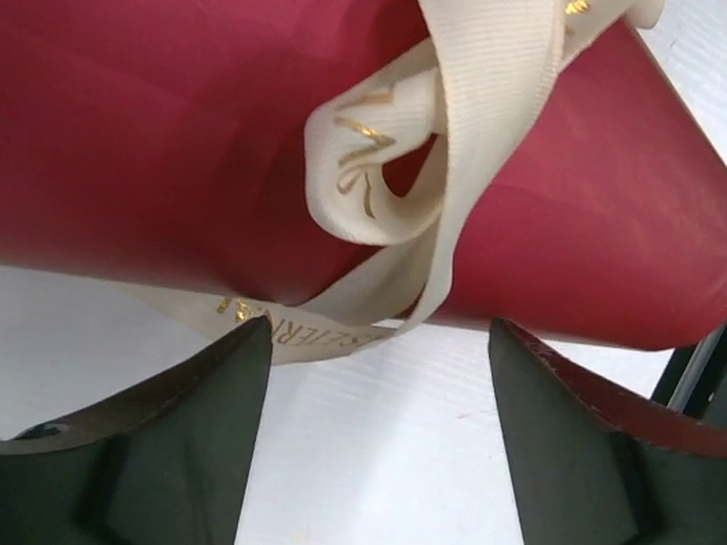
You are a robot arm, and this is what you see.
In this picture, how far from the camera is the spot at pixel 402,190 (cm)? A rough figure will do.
10
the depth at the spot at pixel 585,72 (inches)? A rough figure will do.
5
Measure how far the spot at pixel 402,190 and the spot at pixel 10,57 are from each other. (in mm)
66
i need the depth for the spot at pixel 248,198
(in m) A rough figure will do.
0.10
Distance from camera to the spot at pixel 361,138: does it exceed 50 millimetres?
Yes
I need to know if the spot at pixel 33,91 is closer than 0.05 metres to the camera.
No
